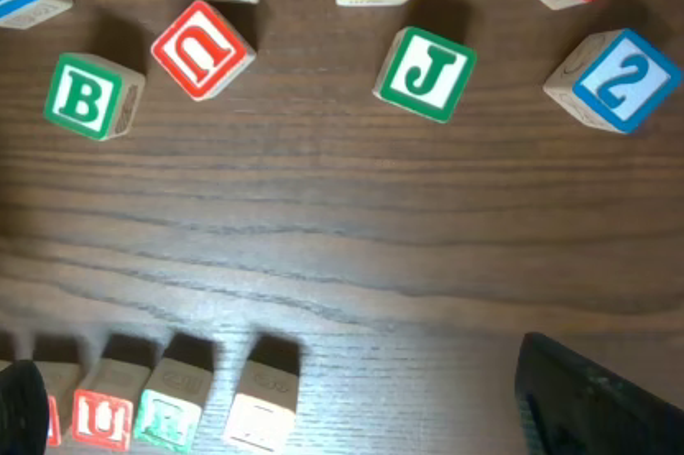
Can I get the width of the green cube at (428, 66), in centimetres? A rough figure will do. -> 3 centimetres
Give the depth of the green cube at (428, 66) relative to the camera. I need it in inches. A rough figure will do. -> 8 inches
